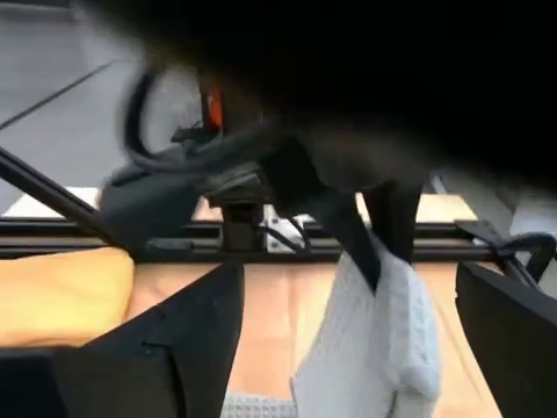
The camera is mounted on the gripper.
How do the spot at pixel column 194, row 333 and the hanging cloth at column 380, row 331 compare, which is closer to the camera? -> spot at pixel column 194, row 333
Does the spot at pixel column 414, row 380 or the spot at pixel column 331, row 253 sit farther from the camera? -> spot at pixel column 331, row 253
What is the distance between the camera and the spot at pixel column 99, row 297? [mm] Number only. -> 419
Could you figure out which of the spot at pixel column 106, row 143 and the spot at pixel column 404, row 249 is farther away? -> spot at pixel column 106, row 143
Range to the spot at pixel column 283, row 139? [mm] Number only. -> 126
